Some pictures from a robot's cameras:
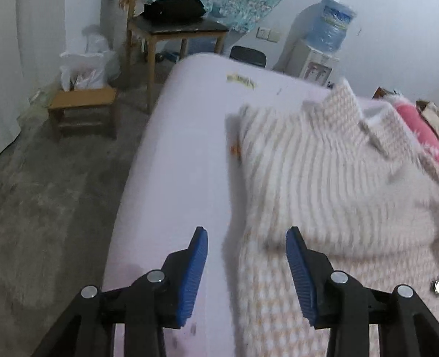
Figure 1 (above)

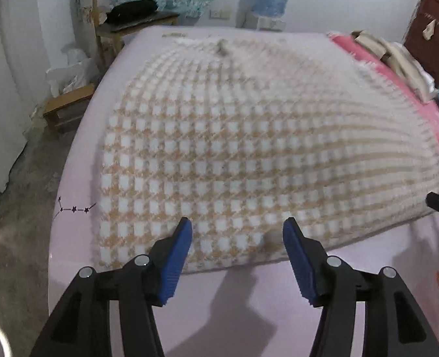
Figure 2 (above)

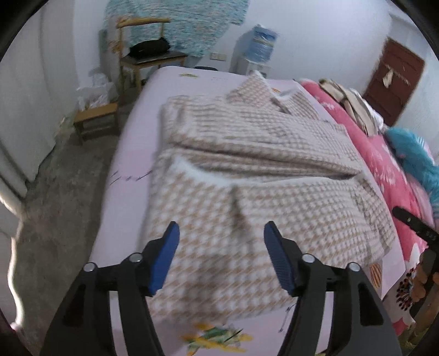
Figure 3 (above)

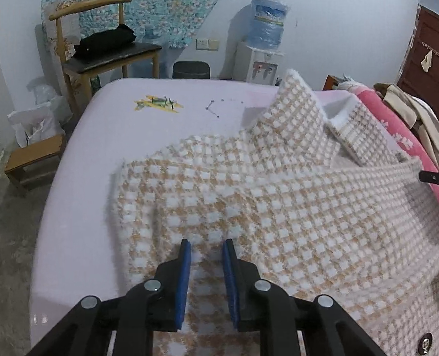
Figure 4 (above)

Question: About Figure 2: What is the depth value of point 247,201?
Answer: 13.4 cm

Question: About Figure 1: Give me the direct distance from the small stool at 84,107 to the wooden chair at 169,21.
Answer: 50.6 cm

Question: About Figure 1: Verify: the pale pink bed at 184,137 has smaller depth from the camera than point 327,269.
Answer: no

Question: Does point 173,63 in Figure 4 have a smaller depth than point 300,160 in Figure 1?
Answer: no

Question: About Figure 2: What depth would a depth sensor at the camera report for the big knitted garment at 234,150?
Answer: 14.4 cm

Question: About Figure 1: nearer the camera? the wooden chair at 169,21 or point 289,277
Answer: point 289,277

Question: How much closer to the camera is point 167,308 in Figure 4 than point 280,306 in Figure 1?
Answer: 9.5 cm

